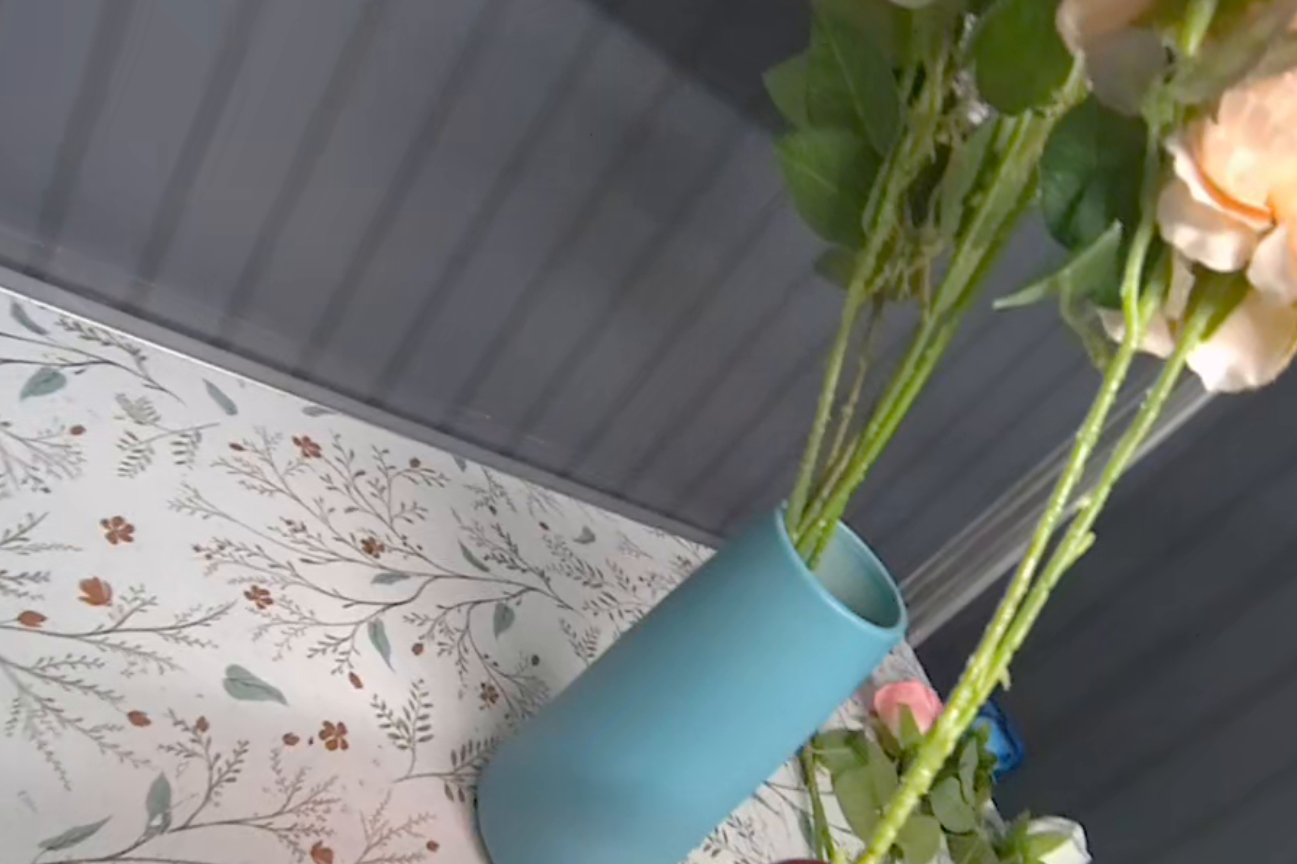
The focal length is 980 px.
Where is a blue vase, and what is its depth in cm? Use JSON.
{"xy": [637, 760], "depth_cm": 42.1}
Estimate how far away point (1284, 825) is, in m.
0.684
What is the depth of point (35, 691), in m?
0.406
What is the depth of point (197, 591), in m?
0.484
